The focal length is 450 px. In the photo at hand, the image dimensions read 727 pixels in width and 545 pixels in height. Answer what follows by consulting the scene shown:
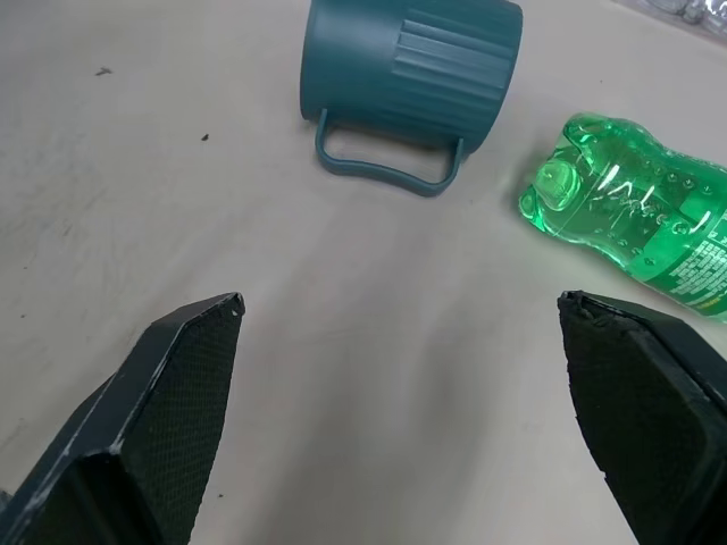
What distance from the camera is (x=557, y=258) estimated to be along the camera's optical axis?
0.694 feet

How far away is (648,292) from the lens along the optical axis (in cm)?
20.5

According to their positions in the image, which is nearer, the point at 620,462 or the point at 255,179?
the point at 620,462

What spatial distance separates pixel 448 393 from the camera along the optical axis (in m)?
0.169

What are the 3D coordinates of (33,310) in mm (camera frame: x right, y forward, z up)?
(-125, 171, -15)

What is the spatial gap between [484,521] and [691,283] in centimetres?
13.5

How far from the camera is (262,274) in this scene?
191mm

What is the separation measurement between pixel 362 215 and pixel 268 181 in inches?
1.93

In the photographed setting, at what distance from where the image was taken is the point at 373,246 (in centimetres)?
20.5

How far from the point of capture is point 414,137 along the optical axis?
0.734 ft

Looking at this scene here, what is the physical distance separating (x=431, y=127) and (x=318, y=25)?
68mm

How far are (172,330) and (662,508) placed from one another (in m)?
0.078

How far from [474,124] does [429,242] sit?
6.0cm

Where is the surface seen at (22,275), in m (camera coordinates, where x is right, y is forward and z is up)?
(-0.135, 0.178, -0.001)

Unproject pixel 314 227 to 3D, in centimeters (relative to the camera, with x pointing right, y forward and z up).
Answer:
(-2.0, 20.6, 2.1)

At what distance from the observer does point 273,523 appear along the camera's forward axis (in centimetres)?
13.6

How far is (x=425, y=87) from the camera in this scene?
0.199 meters

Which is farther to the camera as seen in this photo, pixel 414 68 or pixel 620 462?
pixel 414 68

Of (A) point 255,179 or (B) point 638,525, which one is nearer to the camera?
(B) point 638,525

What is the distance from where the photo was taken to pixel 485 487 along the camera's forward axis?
14.8cm

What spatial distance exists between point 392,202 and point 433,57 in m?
0.067

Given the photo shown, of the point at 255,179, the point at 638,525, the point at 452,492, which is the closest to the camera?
the point at 638,525

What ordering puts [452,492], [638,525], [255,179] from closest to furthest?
[638,525], [452,492], [255,179]
